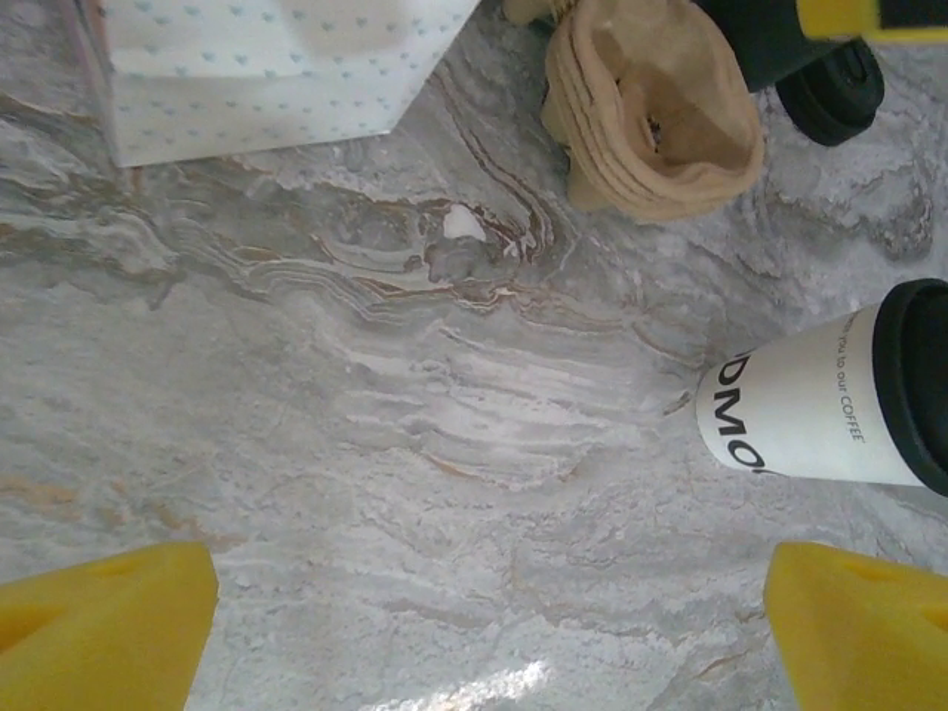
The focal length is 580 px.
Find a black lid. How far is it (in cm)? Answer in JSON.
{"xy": [910, 336], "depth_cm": 22.0}
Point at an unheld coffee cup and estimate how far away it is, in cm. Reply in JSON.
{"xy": [845, 399], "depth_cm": 23.3}
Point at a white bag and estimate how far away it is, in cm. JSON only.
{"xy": [196, 77], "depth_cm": 17.8}
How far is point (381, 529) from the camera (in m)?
0.228
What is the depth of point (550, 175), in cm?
30.4
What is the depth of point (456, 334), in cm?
26.0
